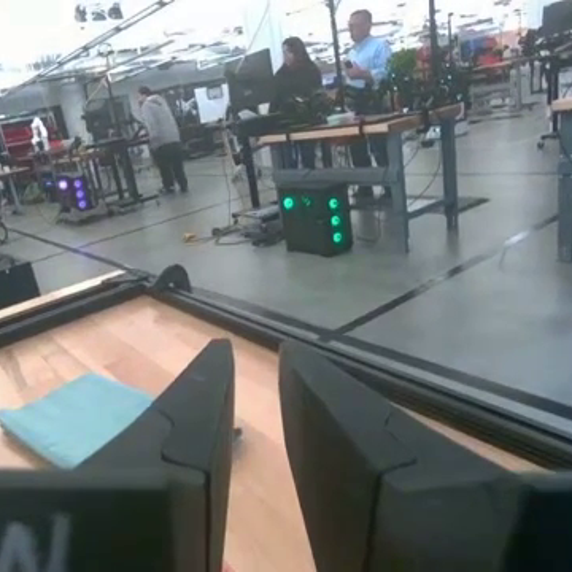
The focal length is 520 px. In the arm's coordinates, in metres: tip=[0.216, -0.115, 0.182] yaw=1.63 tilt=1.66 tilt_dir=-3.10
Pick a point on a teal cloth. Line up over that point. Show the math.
Teal cloth: pixel (70, 421)
Spot straight below the gripper: below the picture
Gap right in the picture ~ -0.176 m
Gap up in the picture ~ 0.322 m
Picture right, in the arm's axes = (cos(yaw), sin(yaw)) = (cos(1.63), sin(1.63)) = (-0.059, 0.998)
Picture up, in the arm's axes = (-sin(yaw), cos(yaw)) = (-0.998, -0.059)
Move = gap right * picture right + gap up * picture up = -0.176 * (-0.059, 0.998) + 0.322 * (-0.998, -0.059) = (-0.311, -0.195) m
Goal = tip + move = (0.216, -0.115) + (-0.311, -0.195) = (-0.095, -0.310) m
Length of the move = sqrt((-0.311)**2 + (-0.195)**2) = 0.367 m
Lined up before moving (within 0.02 m)? 0.367 >= 0.02, so no
